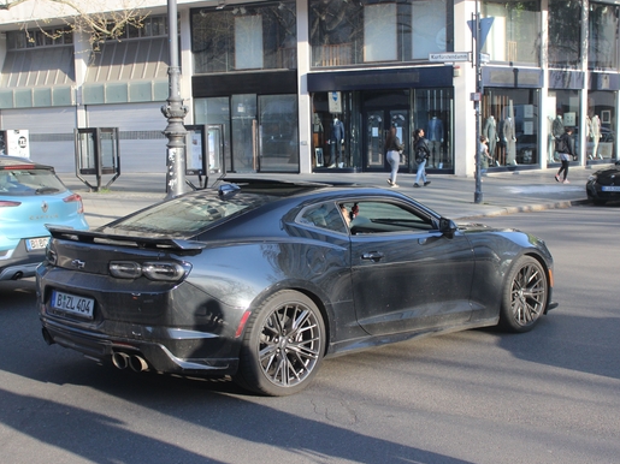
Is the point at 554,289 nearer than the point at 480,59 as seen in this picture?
Yes

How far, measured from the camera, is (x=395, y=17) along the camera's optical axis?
28.0 meters

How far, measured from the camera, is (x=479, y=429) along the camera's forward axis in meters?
4.99

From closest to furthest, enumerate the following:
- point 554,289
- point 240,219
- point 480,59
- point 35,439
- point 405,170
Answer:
point 35,439 < point 240,219 < point 554,289 < point 480,59 < point 405,170

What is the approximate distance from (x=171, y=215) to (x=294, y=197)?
37.5 inches

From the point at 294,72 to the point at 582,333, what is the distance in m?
23.4

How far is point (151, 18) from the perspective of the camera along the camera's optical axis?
108 ft

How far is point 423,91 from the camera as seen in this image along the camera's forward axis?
28.0 meters

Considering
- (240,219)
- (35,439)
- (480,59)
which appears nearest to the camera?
(35,439)

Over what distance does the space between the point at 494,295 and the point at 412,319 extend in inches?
41.2

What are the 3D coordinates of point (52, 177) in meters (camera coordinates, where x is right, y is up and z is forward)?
(-3.01, 0.64, 9.49)

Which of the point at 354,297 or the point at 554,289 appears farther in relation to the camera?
the point at 554,289

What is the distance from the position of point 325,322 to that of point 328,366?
68 cm

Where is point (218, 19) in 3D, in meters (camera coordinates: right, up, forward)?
(-3.48, 8.08, 31.06)

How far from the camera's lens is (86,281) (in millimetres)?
5567

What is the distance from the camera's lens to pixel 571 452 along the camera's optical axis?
4.62m

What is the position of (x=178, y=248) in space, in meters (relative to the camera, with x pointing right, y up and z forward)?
(-0.85, -0.11, 5.27)

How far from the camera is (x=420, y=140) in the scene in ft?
79.9

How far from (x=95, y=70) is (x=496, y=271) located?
1181 inches

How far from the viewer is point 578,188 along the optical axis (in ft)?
79.5

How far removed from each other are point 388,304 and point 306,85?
23.8m

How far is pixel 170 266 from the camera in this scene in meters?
5.25

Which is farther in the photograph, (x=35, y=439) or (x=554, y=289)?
(x=554, y=289)
